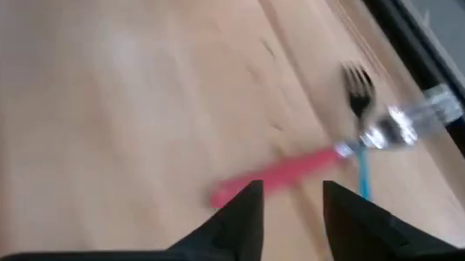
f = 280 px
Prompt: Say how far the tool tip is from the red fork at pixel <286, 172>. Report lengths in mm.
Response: Around 91 millimeters

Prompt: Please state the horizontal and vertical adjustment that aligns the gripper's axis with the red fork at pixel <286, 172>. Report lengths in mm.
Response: 1 millimeter right, 34 millimeters down

